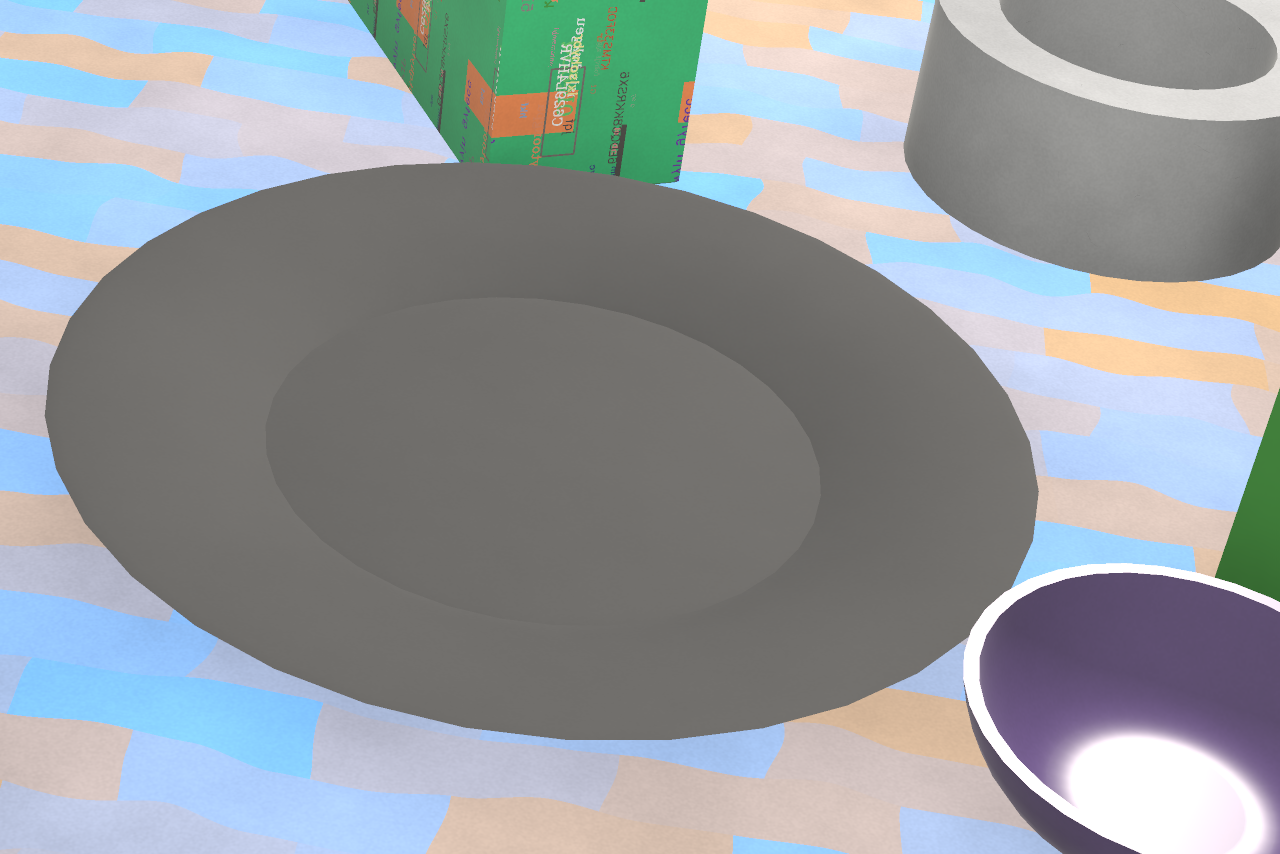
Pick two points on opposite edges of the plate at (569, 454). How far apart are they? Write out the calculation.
Physical size ≈ 20.9 cm
Edges: (47, 391), (1035, 511)
Size in pixels = √((1035 − 47)² + (511 − 391)²) = 995 px
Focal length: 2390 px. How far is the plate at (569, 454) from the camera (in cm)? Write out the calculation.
Depth = focal length × physical size ÷ size in pixels = 2390 × 20.9 ÷ 995 = 50.2 cm
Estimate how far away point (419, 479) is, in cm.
50.9
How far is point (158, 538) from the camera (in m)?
0.466
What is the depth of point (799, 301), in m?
0.576
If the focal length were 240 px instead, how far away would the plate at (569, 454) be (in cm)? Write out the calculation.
Depth = focal length × physical size ÷ size in pixels = 240 × 20.9 ÷ 995 = 5.0 cm
